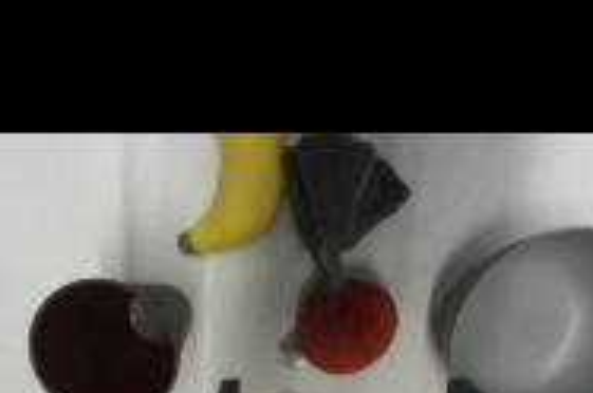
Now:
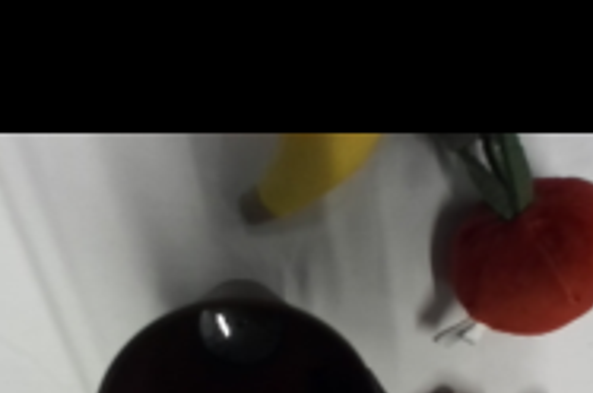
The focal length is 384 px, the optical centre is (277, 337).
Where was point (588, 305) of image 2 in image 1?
[356, 361]
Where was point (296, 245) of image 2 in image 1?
[210, 275]
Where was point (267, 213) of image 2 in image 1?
[194, 250]
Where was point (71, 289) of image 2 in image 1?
[59, 258]
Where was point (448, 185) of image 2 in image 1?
[315, 268]
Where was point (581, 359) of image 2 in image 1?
out of view
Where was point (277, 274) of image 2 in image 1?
[194, 289]
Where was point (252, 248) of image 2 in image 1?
[182, 268]
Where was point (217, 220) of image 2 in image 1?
[165, 244]
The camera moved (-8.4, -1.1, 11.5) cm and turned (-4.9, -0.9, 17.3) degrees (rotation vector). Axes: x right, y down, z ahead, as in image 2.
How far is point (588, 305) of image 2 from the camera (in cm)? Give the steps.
Same point in image 1: (356, 361)
Lens distortion: small
Without the rotation = (356, 361) rotated by (4.9, 0.9, -17.3) degrees = (361, 303)
Disparity in x = 361 - 588 = -227 px
Pixels from centre = 361 - 277 = 84 px
Depth = (focal length * move right - pixels from centre * move ahead) / disparity = (384 * (-8.4) - 84 * 11.5) / (-227) = (-3225.6 - 966) / (-227) = -4191.6 / (-227) = 18.5 cm
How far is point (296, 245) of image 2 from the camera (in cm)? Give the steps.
Same point in image 1: (210, 275)
Lens distortion: small
Without the rotation = (210, 275) rotated by (4.9, 0.9, -17.3) degrees = (195, 264)
Disparity in x = 195 - 296 = -101 px
Pixels from centre = 195 - 277 = -82 px
Depth = (focal length * move right - pixels from centre * move ahead) / disparity = (384 * (-8.4) - (-82) * 11.5) / (-101) = (-3225.6 - (-943)) / (-101) = -2282.6 / (-101) = 22.6 cm
